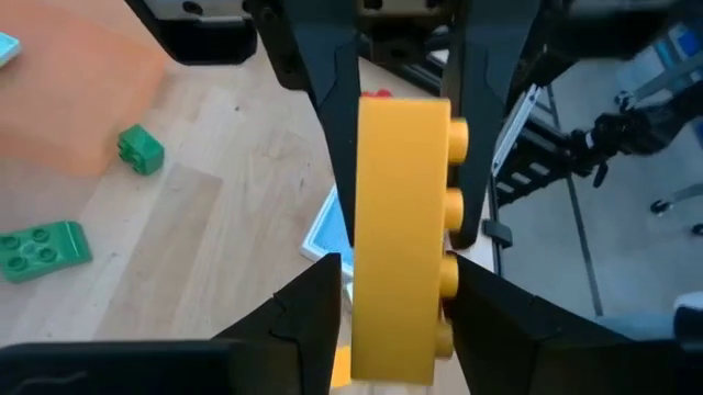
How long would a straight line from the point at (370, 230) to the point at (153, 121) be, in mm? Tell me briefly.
Close to 349 mm.
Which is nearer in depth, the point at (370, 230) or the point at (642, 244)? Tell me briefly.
The point at (370, 230) is closer to the camera.
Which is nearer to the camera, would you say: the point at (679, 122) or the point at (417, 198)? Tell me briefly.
The point at (417, 198), by the look of it.
